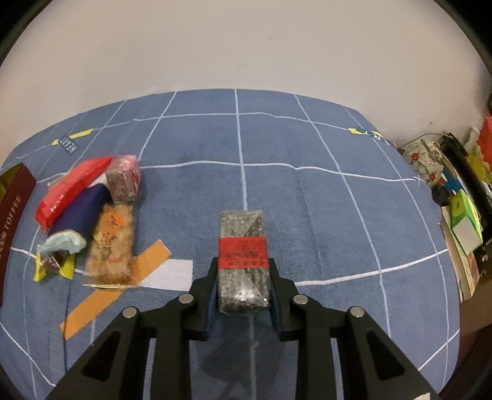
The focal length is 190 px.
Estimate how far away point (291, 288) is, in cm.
8.7
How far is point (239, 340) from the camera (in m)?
0.106
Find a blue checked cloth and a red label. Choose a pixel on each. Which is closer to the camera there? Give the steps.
Blue checked cloth: at (352, 221), depth ≈ 16.8 cm
Red label: at (236, 252), depth ≈ 9.8 cm
Compare the depths: 9.8 < 16.8
Answer: red label
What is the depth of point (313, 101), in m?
0.336
